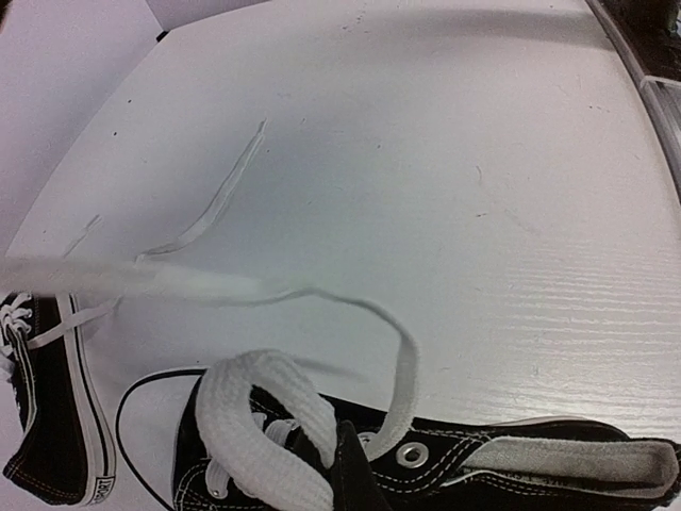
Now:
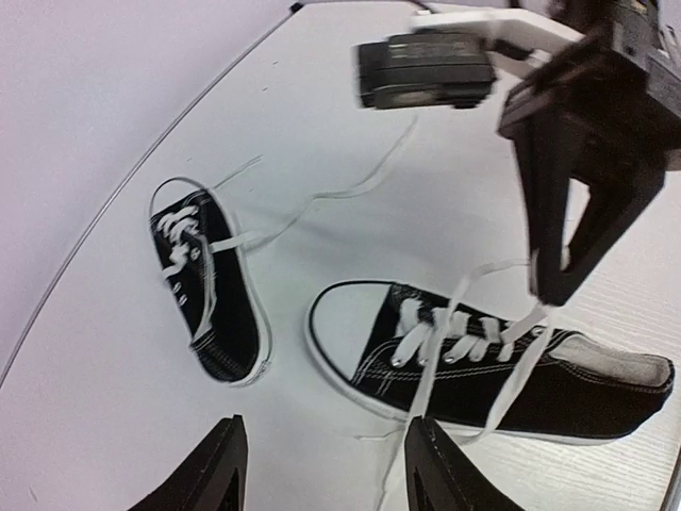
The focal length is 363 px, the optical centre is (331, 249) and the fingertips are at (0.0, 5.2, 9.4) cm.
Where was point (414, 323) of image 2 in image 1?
[217, 441]
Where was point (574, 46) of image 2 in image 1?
out of view
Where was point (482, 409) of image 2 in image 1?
out of view
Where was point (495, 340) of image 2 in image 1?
[332, 460]
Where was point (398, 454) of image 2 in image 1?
out of view
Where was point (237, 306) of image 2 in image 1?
[60, 412]
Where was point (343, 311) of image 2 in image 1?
[144, 422]
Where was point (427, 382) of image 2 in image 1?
out of view
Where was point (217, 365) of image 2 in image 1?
[38, 492]
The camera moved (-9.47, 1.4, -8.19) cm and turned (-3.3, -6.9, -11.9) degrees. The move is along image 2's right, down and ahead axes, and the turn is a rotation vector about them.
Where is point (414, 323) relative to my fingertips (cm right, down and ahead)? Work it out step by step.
Same point in image 1: (217, 441)
Lens distortion: too large to triangulate
Estimated depth: about 21.7 cm
Right of the camera: about 5.1 cm
Down from the camera: about 4.6 cm
From the fingertips = (right, down, depth) - fingertips = (5.1, 4.6, 21.7) - (0.0, 5.2, 9.4) = (5.1, -0.6, 12.3) cm
Is that point where the fingertips would close? no
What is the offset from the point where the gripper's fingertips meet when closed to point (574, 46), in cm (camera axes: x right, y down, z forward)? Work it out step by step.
Same point in image 1: out of view, so can't triangulate
Estimated depth: about 10.2 cm
Right of the camera: about 9.3 cm
Down from the camera: about -7.8 cm
From the fingertips = (right, down, depth) - fingertips = (9.3, -7.8, 10.2) - (0.0, 5.2, 9.4) = (9.3, -13.0, 0.8) cm
Is that point where the fingertips would close? no
